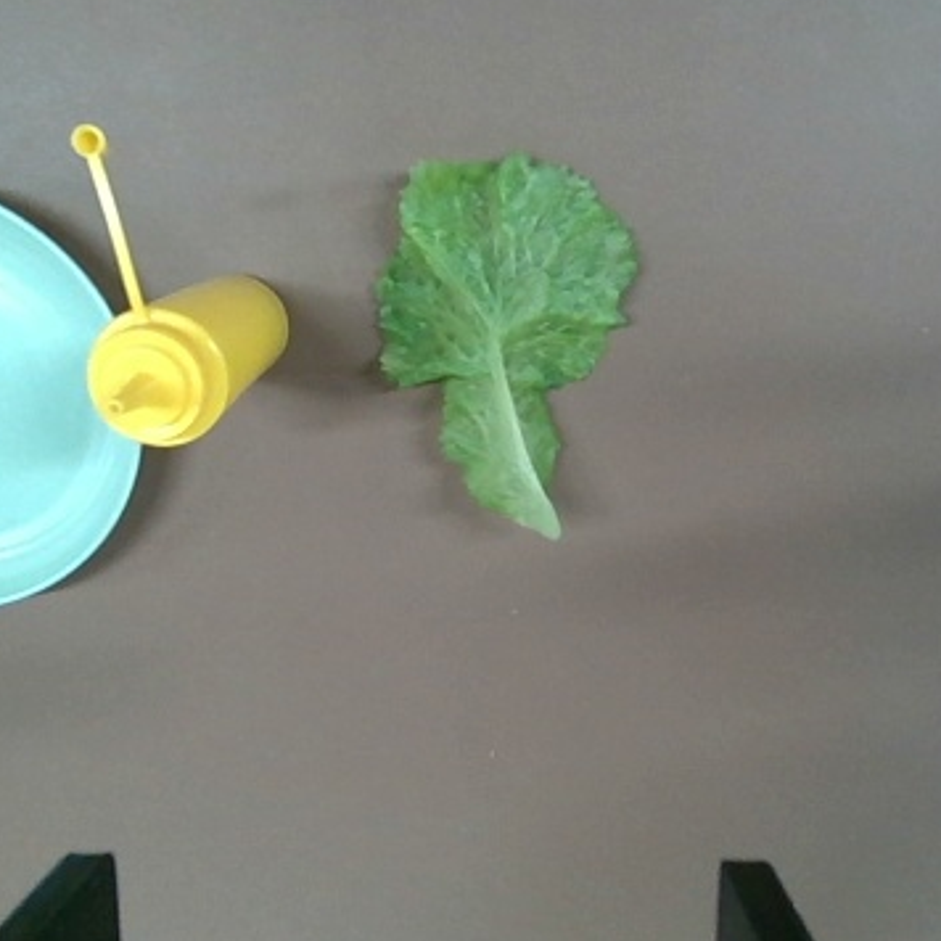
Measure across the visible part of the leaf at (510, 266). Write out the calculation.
True size ≈ 13.9 cm
Edges: (452, 458), (542, 162)
Size in pixels = √((542 − 452)² + (458 − 162)²) = 309 px
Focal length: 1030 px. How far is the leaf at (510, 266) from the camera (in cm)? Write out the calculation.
Depth = focal length × true size ÷ size in pixels = 1030 × 13.9 ÷ 309 = 46.3 cm
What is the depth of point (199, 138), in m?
0.454
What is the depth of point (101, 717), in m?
0.534
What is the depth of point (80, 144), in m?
0.324
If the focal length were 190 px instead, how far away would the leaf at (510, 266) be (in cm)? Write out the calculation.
Depth = focal length × true size ÷ size in pixels = 190 × 13.9 ÷ 309 = 8.5 cm
